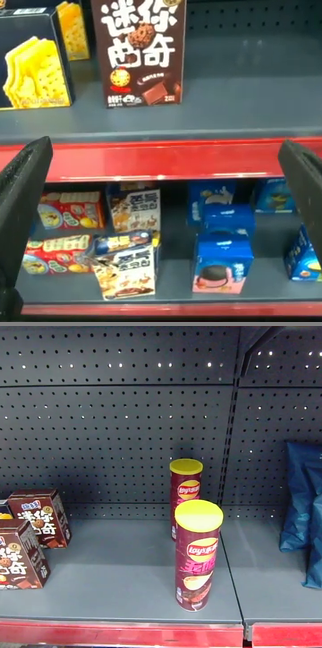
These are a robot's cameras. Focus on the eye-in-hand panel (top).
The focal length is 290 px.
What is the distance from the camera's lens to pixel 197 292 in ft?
1.84

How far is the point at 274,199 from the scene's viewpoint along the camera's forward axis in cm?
66.7

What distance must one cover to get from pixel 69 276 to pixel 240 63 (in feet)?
1.61

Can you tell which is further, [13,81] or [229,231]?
[229,231]

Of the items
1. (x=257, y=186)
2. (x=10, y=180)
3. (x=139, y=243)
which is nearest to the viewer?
(x=10, y=180)

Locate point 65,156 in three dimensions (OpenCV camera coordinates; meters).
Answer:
(-0.095, -0.005, 0.294)

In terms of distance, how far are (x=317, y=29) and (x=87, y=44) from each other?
0.38 meters

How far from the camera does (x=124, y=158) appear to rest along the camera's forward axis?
11.70 inches

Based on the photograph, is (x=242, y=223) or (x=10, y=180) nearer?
(x=10, y=180)

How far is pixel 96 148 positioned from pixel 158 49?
0.379ft

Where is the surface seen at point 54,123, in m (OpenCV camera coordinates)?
(-0.113, -0.041, 0.313)

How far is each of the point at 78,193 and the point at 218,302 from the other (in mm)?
349

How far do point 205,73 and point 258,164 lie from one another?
0.522ft

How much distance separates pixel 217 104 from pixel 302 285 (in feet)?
1.41

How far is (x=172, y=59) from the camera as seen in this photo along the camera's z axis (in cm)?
30.9

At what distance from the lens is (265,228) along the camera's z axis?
2.187ft

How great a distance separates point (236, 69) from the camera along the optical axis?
1.368 ft

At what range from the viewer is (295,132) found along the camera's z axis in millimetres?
311

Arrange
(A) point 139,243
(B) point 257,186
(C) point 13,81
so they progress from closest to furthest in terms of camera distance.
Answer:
(C) point 13,81
(A) point 139,243
(B) point 257,186

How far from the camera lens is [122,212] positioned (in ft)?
1.93

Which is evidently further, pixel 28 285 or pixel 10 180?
pixel 28 285

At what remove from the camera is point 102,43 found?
0.29 meters

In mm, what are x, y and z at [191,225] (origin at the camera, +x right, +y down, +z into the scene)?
(68, 144, 669)
